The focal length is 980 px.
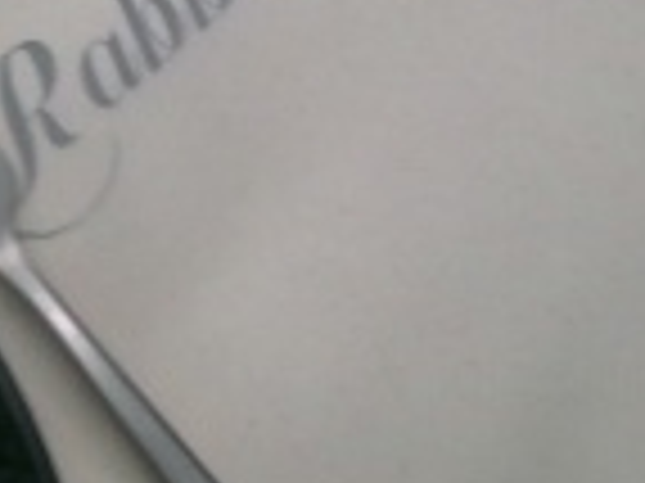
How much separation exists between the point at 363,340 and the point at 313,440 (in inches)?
0.77

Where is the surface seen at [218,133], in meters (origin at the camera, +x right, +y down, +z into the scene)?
(-0.019, -0.020, 0.177)

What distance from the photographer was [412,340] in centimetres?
17.7

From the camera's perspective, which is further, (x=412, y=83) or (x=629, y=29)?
(x=629, y=29)

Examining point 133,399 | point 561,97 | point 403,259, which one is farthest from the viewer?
point 561,97

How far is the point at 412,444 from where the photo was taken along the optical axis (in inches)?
6.74

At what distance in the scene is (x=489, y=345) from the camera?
0.181m

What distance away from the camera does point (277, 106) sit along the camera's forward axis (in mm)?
183

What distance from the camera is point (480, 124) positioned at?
0.638 feet

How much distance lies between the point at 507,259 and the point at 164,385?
6.8cm

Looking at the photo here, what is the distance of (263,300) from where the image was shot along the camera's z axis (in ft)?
0.561

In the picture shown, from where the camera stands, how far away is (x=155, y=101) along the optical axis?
17.5cm

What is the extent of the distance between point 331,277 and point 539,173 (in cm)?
4.8

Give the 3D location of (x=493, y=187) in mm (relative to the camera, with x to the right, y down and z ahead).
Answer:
(32, -11, 191)

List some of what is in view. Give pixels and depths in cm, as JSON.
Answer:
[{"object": "beige rabbit tray", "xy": [498, 205], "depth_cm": 19.0}]

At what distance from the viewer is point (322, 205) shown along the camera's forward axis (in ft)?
0.589
